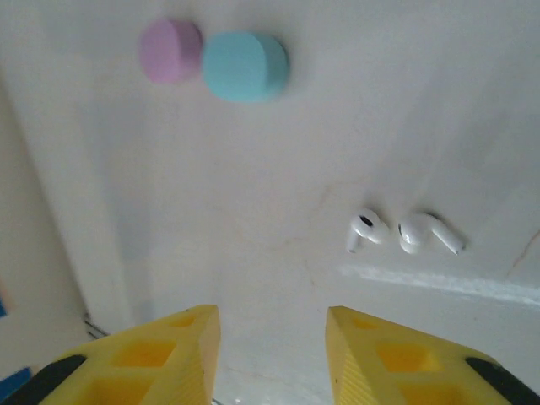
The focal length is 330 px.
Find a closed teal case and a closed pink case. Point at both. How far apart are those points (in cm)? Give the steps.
Closed teal case: pixel (245, 66), depth: about 19.4 cm
Closed pink case: pixel (170, 51), depth: about 23.6 cm
Gap in the image plane: about 6.3 cm
Depth gap = 23.6 - 19.4 = 4.2 cm
Total distance = sqrt(gap in the image plane^2 + depth gap^2) = sqrt(6.3^2 + 4.2^2) = 7.6 cm
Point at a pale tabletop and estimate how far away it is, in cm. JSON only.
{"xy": [253, 211], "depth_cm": 26.5}
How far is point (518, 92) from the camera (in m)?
0.134
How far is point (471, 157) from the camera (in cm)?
15.2
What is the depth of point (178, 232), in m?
0.355
